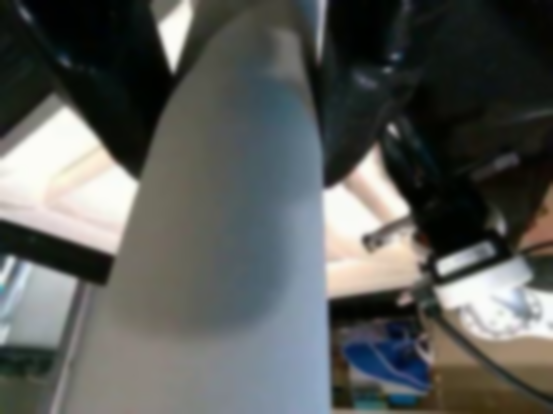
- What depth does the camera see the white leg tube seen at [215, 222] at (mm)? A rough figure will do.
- The camera is 53 millimetres from the white leg tube seen at [215, 222].
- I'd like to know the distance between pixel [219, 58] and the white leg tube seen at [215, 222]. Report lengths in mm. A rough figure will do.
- Roughly 38 millimetres.
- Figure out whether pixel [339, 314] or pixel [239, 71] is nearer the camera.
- Pixel [239, 71] is nearer.
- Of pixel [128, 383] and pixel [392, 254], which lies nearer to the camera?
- Pretty sure it's pixel [128, 383].
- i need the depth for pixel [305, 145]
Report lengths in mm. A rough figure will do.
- 67 millimetres, roughly.
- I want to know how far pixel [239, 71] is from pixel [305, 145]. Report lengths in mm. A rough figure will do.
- My estimate is 20 millimetres.
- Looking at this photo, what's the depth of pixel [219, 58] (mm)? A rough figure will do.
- Around 70 millimetres.
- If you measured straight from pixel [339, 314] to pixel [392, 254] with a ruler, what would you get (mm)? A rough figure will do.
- Around 685 millimetres, point to point.
